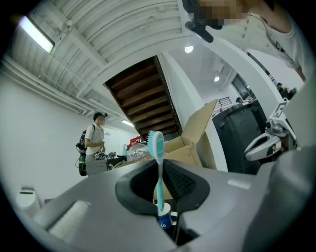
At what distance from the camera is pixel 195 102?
2.068 ft

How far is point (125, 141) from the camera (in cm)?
320.6

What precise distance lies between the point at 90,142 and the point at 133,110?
124.1 cm

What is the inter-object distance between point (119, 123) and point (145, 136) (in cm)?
160.8

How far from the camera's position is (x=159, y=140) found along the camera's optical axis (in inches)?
3.36

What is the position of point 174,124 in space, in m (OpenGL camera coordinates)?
(0.455, -0.005, -2.248)

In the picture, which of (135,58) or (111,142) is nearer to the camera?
(135,58)

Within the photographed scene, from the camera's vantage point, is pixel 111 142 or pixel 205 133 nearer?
pixel 205 133

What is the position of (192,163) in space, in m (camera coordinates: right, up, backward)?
(0.155, -0.182, -0.309)

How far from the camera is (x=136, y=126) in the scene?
7.142 feet

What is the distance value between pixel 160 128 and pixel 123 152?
55.80 inches

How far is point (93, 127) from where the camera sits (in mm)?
972

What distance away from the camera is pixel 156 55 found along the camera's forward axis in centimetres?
113.4

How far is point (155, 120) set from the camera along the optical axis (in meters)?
2.147

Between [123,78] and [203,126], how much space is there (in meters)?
1.765

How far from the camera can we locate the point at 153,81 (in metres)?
1.475

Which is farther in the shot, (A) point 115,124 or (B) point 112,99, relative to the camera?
(A) point 115,124

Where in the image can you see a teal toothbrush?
(159, 167)

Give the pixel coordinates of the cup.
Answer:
(165, 219)
